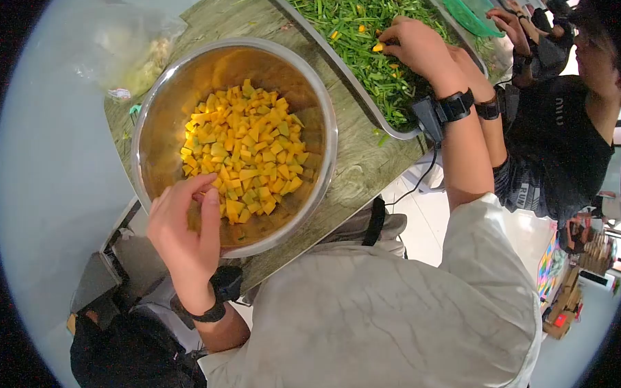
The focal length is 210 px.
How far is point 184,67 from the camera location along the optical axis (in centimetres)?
29.7

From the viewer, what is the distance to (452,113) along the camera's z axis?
23.0 cm

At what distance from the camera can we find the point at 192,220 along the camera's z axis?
20.1 centimetres

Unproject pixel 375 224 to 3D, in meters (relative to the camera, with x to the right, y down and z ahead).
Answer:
(0.134, 0.063, 0.419)

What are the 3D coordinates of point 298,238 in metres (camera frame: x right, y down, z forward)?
(-0.020, 0.074, 0.348)

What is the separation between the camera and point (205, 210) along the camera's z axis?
0.207 metres

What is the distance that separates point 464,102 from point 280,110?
0.885ft

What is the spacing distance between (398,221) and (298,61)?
14.24 inches

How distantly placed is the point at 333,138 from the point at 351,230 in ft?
0.819

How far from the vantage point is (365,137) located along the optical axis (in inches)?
13.25

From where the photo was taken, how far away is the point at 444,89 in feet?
0.727

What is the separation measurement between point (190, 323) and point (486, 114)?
624 mm

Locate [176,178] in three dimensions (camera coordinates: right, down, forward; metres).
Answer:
(-0.228, -0.024, 0.306)

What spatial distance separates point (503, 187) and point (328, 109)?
0.409 m

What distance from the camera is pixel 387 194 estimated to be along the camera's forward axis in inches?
44.72

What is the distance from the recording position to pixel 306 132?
0.315 m

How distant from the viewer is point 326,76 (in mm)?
323
